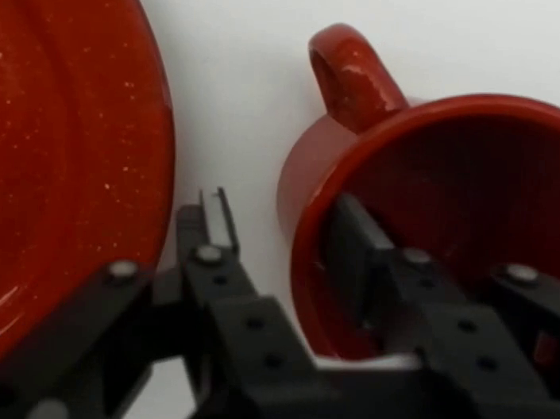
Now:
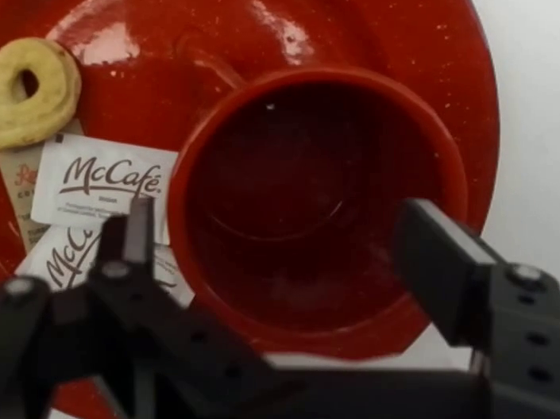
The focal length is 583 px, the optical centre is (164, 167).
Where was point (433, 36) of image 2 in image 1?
[122, 91]
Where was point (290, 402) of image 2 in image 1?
on the gripper
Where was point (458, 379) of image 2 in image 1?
on the gripper
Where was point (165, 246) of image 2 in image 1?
out of view
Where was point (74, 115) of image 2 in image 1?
out of view
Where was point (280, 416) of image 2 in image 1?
on the gripper
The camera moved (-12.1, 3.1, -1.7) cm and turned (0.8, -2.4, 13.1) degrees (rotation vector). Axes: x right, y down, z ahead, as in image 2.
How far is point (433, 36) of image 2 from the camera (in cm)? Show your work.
Same point in image 1: (122, 91)
Lens distortion: small
Corrected for the turn = (122, 91) rotated by (-0.8, 2.4, -13.1) degrees = (131, 108)
Parallax in x = 131 - 433 = -302 px
Pixels from centre = 131 - 164 = -33 px
Depth = (focal length * move right - pixels from centre * move ahead) / parallax = (583 * (-12.1) - (-33) * (-1.7)) / (-302) = (-7054.3 - 56.1) / (-302) = -7110.4 / (-302) = 23.5 cm
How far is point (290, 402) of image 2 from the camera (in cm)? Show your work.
Same point in image 1: it moves with the camera, so can't triangulate
Estimated depth ~ 7.8 cm
